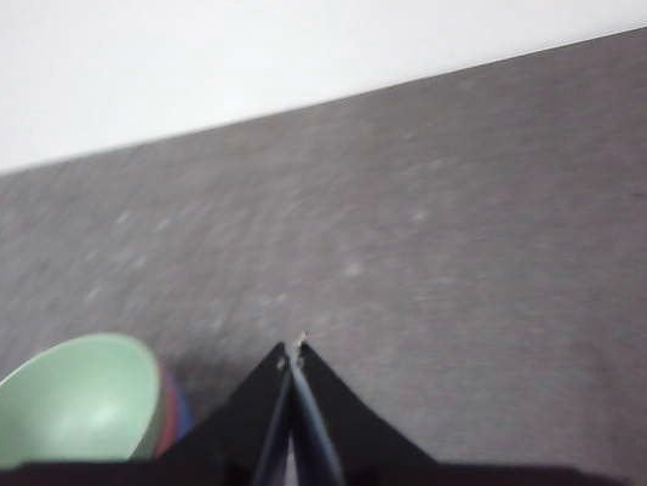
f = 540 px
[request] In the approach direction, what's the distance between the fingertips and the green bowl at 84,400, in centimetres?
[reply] Approximately 25.9 centimetres.
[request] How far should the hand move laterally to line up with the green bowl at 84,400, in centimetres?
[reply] 16.9 centimetres left or so.
